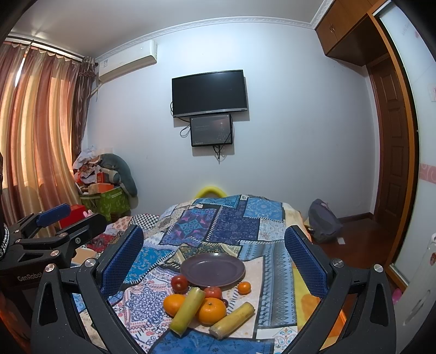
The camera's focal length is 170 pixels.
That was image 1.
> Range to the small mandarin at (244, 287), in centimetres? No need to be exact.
Approx. 35 cm.
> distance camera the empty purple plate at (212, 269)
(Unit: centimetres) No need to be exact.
Approx. 47 cm.
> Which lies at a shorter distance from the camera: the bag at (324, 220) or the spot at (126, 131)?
The bag at (324, 220).
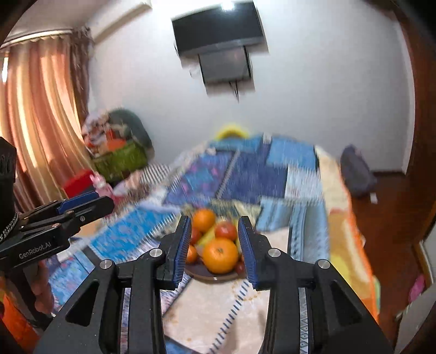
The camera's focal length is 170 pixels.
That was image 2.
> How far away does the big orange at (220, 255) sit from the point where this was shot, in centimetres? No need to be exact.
Approx. 27 cm.
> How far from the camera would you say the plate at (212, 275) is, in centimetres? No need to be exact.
Approx. 27 cm.
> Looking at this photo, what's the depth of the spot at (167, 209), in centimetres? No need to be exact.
Approx. 54 cm.
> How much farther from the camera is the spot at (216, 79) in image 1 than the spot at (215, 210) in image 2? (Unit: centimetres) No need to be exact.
93 cm.
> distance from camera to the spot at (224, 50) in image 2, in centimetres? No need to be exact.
Approx. 102 cm.
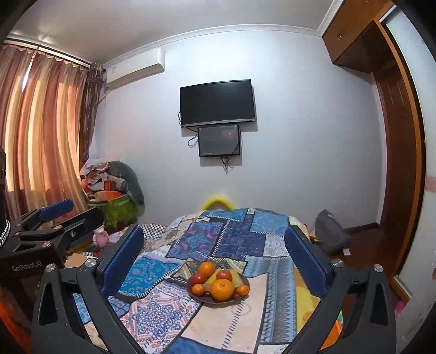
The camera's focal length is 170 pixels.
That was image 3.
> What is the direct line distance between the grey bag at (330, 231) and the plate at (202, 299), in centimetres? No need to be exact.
Approx. 147 cm.
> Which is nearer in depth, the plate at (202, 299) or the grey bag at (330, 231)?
The plate.
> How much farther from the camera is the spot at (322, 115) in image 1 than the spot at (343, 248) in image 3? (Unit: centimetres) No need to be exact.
19 cm.
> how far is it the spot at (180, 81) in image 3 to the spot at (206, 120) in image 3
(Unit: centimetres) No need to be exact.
Approx. 59 cm.
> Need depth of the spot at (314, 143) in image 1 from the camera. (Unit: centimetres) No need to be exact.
Approx. 147 cm.
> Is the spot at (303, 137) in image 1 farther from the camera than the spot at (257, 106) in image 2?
Yes.
